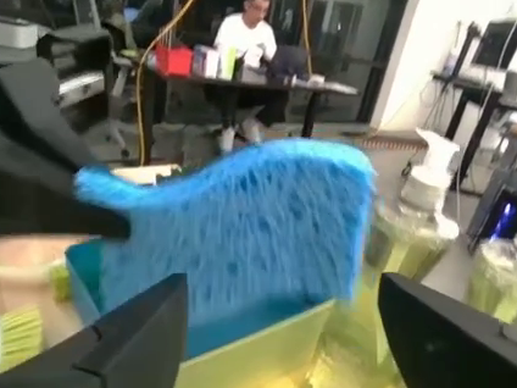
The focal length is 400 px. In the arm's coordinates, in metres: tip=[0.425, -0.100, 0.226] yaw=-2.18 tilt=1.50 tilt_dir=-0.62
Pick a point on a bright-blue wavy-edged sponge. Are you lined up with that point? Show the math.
Bright-blue wavy-edged sponge: pixel (245, 232)
Where the gripper would land, going straight down: below the picture
Gap right in the picture ~ -0.014 m
Gap up in the picture ~ 0.016 m
Picture right, in the arm's axes = (cos(yaw), sin(yaw)) = (cos(-2.18), sin(-2.18)) = (-0.572, -0.820)
Picture up, in the arm's axes = (-sin(yaw), cos(yaw)) = (0.820, -0.572)
Move = gap right * picture right + gap up * picture up = -0.014 * (-0.572, -0.820) + 0.016 * (0.820, -0.572) = (0.021, 0.002) m
Target = tip + move = (0.425, -0.100) + (0.021, 0.002) = (0.446, -0.098) m
Length of the move = sqrt(0.021**2 + 0.002**2) = 0.021 m
Lined up (within 0.02 m)? 0.021 >= 0.02, so no
